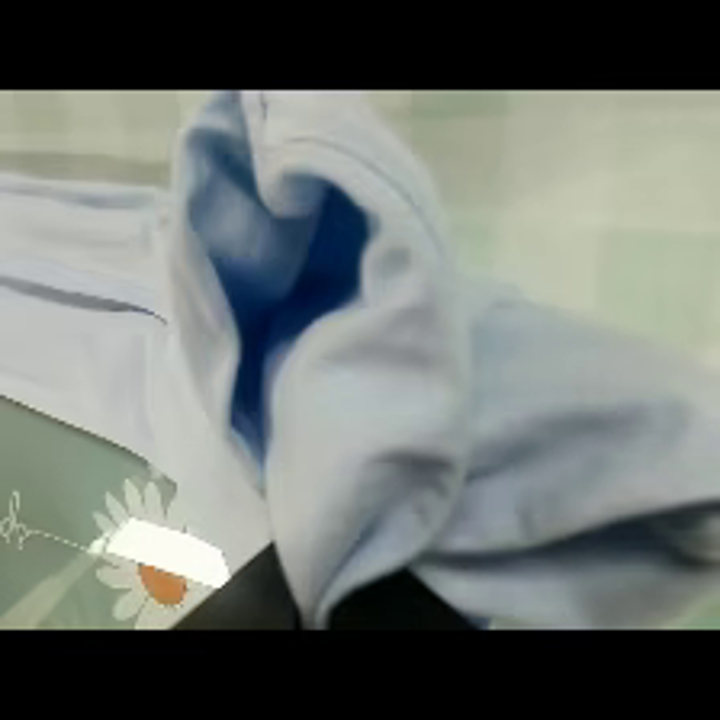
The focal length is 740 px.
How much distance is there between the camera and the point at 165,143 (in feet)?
1.156

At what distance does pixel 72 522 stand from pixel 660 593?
35.2cm

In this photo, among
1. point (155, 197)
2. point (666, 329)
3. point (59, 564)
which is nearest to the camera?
point (666, 329)

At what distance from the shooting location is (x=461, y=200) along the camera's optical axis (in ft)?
0.937

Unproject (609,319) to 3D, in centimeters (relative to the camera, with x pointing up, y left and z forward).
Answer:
(2.9, -10.8, 26.9)

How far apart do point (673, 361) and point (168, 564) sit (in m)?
0.300

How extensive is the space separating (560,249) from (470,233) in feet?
0.115

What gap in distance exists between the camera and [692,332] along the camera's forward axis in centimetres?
25.5

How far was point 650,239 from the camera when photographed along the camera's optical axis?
0.832ft

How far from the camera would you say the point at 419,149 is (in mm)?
289

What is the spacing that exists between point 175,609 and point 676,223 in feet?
1.122

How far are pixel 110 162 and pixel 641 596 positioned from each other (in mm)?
314

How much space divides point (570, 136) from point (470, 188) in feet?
0.130

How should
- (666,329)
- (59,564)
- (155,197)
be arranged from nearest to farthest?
(666,329)
(155,197)
(59,564)

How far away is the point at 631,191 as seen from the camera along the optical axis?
0.253m

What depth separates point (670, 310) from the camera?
10.10 inches

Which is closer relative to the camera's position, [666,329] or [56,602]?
[666,329]

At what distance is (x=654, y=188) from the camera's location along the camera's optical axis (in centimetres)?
24.9

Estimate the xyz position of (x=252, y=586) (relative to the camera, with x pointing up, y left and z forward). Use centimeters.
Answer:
(-3.8, 1.2, 15.0)

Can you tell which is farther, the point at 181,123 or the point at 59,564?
the point at 59,564

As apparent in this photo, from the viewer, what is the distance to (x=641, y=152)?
0.816 ft

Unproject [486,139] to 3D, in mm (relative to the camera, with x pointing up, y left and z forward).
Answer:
(97, -65, 274)

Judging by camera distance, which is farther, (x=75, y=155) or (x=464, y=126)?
(x=75, y=155)
